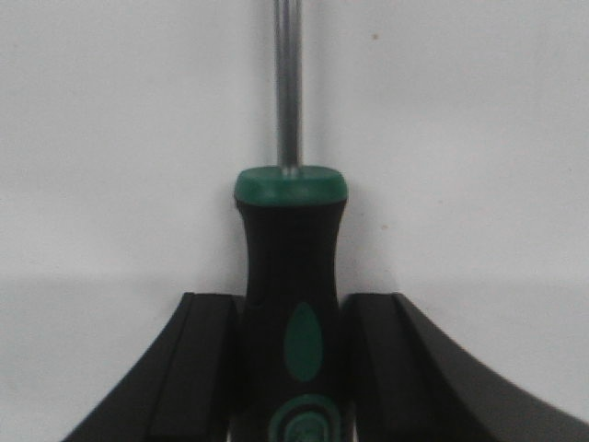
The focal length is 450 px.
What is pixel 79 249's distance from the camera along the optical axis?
0.386ft

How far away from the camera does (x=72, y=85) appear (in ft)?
0.36

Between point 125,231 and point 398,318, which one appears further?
point 125,231

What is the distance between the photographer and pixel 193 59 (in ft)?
0.36

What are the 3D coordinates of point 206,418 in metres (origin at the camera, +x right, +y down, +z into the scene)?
(-0.013, 0.032, 0.070)

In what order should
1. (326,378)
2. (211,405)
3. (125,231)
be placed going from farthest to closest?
1. (125,231)
2. (326,378)
3. (211,405)

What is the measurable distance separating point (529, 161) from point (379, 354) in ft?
0.22

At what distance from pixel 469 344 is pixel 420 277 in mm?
24

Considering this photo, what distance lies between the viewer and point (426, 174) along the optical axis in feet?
0.38

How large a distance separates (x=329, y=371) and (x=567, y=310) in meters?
0.07

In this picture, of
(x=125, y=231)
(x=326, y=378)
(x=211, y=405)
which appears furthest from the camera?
(x=125, y=231)

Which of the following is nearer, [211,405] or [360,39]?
[211,405]

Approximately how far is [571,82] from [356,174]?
5.7 cm

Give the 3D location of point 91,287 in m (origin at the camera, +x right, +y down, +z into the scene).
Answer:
(-0.053, 0.021, 0.120)

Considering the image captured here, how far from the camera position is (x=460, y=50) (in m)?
0.11

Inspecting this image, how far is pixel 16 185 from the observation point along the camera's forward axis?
0.368 feet

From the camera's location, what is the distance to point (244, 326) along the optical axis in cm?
9.9

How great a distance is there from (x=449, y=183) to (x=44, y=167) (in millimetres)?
102

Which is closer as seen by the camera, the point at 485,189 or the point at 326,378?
the point at 326,378

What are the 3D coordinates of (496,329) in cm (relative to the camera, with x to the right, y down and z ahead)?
(5.6, 3.4, 12.6)

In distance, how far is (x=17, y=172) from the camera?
0.11 metres

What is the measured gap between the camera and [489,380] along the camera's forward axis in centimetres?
7.2
